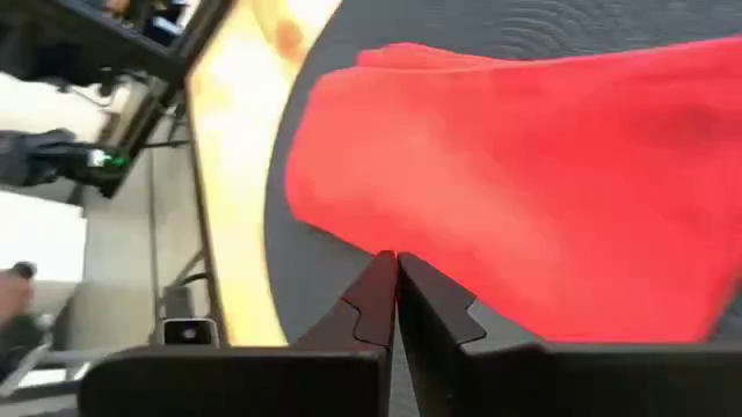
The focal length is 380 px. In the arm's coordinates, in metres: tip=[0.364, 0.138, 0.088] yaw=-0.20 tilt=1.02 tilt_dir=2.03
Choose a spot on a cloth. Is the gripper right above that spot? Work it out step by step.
Cloth: at (537, 172)
Going straight down, the gripper lands at: (527, 302)
Error right in the picture ≈ 0.015 m
Error up in the picture ≈ 0.058 m
Picture right, in the arm's axes = (cos(yaw), sin(yaw)) = (cos(-0.20), sin(-0.20)) = (0.980, -0.199)
Picture up, in the arm's axes = (-sin(yaw), cos(yaw)) = (0.199, 0.980)
Move = error right × picture right + error up × picture up = 0.015 × (0.980, -0.199) + 0.058 × (0.199, 0.980) = (0.026, 0.054) m
Goal = tip + move = (0.364, 0.138) + (0.026, 0.054) = (0.390, 0.192) m
Length of the move = √(0.026² + 0.054²) = 0.060 m
Lined up (within 0.02 m)? 0.060 ≥ 0.02, so no
